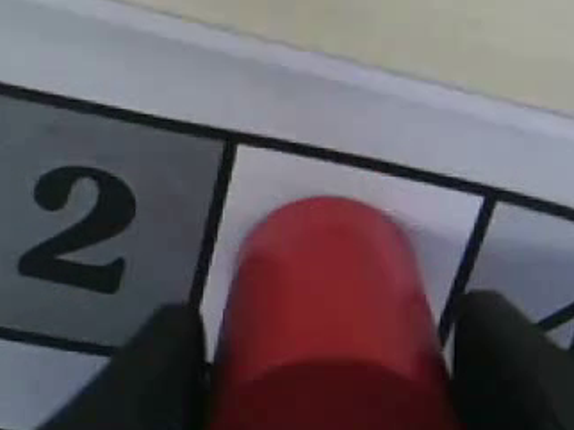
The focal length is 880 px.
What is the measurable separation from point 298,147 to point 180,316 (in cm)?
4.9

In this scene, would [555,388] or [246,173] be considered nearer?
[555,388]

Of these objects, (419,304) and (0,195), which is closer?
(419,304)

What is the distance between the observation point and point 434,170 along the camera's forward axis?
15.2 cm

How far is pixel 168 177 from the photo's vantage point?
155 mm

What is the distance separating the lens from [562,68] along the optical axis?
147 millimetres

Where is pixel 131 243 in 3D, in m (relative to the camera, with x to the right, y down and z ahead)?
(-0.028, 0.005, 0.159)

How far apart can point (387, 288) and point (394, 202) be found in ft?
0.111

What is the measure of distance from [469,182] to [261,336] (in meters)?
0.058

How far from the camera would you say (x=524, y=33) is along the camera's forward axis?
0.477 feet

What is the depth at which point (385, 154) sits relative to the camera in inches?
5.97

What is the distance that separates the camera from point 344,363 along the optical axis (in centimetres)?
10.2

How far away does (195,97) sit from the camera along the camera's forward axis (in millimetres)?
150

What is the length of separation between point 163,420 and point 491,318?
0.041 m

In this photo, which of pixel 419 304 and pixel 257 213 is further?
pixel 257 213

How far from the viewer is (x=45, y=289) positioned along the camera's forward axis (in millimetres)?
162

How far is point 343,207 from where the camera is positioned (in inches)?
5.90

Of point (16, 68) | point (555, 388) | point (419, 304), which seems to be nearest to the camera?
point (555, 388)

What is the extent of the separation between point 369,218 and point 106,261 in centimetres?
4.9

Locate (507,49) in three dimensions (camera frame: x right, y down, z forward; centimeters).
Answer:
(3.7, -2.8, 14.6)

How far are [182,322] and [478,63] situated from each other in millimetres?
70

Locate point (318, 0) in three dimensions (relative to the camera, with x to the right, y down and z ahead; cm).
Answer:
(0.5, -3.6, 14.5)

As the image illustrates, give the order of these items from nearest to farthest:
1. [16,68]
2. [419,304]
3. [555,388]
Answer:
[555,388]
[419,304]
[16,68]
